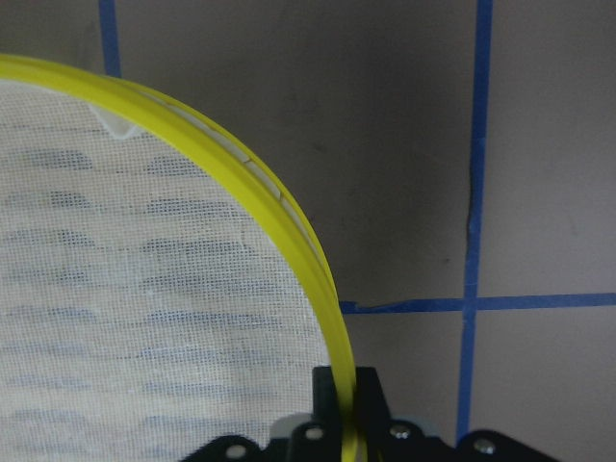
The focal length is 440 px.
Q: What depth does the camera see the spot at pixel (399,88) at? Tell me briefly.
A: The camera is 28.8 cm from the spot at pixel (399,88).
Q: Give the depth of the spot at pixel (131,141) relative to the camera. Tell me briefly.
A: The spot at pixel (131,141) sits about 15.7 cm away.
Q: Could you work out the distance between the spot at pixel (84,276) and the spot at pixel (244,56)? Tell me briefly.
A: It comes to 17.3 cm.
